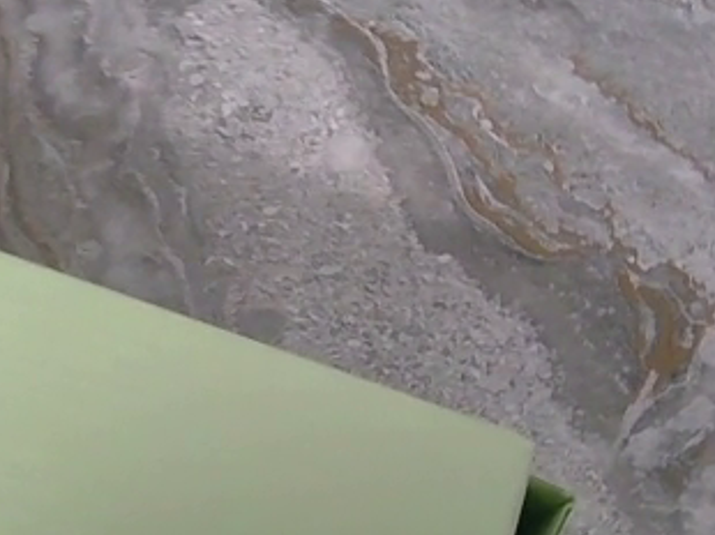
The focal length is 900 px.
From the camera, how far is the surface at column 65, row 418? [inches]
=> About 4 in.
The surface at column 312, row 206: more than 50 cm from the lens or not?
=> No.
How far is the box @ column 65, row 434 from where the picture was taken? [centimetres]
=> I'd say 11 cm.
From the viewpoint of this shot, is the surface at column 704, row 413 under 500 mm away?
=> Yes.
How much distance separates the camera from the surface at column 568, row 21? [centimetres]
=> Close to 27 cm.
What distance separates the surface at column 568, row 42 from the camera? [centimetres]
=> I'd estimate 26 cm.
